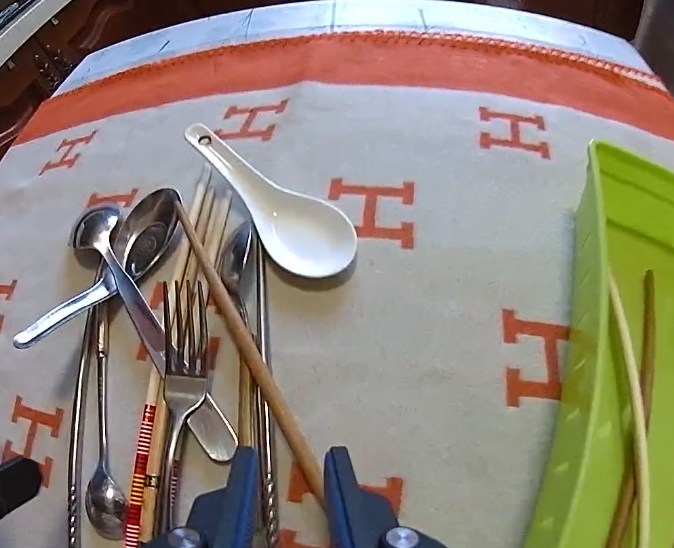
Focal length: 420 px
**Answer this for the image: the spot at (x=578, y=361) closer to the camera than the spot at (x=70, y=395)?**
Yes

**Which object has the greater depth, the spot at (x=237, y=165) or the spot at (x=462, y=353)?**
The spot at (x=237, y=165)

**How far into the scene is the spot at (x=184, y=260), counting from the camera?**
20.8 centimeters

**If you stretched a string from the spot at (x=586, y=351) straight to the spot at (x=578, y=361), how long would it be?**
1.2 centimeters

**Range to the spot at (x=586, y=351)?**
13.4 centimeters

**Give the depth of the spot at (x=199, y=393) relative to the camera.**
16.8 centimeters

**Compute the norm of the vector from the spot at (x=462, y=353) to the spot at (x=237, y=165).**
14.8 centimeters

